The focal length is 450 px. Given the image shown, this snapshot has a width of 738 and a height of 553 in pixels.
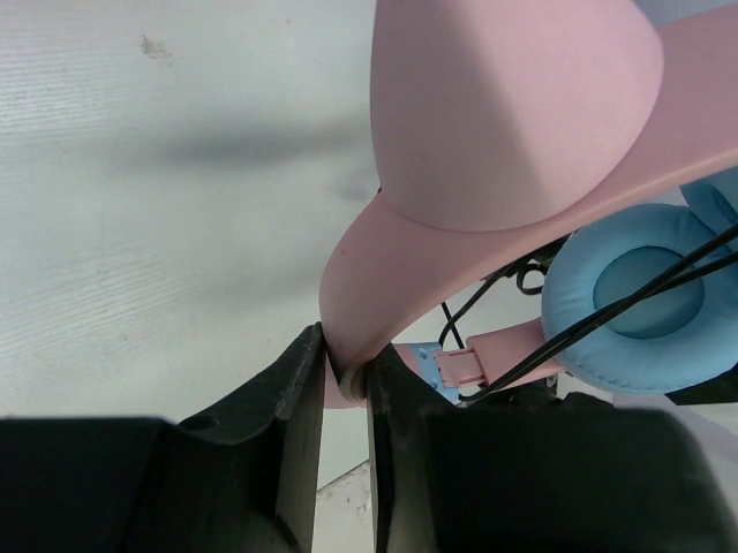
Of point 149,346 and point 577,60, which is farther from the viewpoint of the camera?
point 149,346

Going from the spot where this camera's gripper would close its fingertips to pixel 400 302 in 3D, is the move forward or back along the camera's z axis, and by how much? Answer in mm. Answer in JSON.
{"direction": "back", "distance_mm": 45}

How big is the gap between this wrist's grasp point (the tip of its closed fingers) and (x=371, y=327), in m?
0.04

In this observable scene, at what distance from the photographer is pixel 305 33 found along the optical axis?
364 millimetres

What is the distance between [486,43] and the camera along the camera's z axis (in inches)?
3.38

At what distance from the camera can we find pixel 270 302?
1.329ft

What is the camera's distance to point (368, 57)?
0.40 metres

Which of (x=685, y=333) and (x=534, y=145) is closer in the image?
(x=534, y=145)

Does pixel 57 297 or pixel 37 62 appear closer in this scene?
pixel 37 62

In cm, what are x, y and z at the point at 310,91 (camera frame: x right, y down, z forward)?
(-4.5, -16.2, 37.9)

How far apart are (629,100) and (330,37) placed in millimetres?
351

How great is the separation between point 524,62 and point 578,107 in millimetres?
13

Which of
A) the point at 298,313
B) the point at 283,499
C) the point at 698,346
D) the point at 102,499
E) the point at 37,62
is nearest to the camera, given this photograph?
the point at 102,499

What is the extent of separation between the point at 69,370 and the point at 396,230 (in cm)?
31.9

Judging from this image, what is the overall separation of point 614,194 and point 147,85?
12.81 inches

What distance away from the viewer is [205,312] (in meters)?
0.37

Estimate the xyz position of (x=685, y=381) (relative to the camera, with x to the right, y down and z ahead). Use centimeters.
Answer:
(12.9, 4.0, 18.0)

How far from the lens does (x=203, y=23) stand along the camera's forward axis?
32.0 centimetres

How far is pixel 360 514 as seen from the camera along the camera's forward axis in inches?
21.27

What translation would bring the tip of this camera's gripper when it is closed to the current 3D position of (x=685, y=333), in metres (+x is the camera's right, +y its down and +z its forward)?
(0.135, 0.003, 0.031)

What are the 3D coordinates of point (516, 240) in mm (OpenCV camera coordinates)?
(30, -9, 89)

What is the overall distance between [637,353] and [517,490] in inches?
7.27

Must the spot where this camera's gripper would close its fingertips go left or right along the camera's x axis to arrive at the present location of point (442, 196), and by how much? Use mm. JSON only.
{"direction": "right", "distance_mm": 22}

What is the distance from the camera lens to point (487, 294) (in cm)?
57.8

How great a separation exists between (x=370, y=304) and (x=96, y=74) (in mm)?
290

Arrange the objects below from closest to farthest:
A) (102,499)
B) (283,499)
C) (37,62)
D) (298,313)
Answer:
(102,499) → (283,499) → (37,62) → (298,313)

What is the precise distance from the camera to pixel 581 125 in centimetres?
8.3
